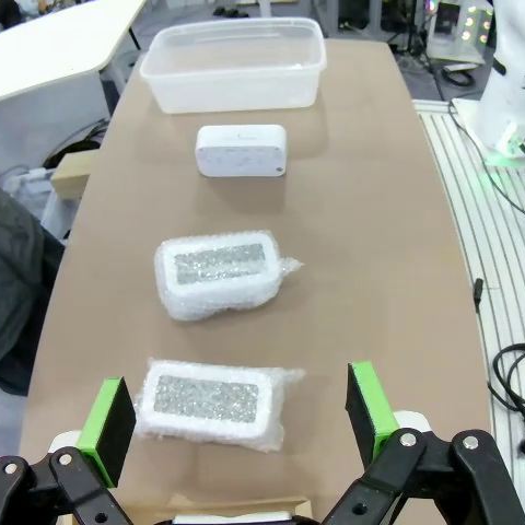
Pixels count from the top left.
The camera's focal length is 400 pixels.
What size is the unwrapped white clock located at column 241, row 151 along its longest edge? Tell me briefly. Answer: It comes to about 13.3 cm.
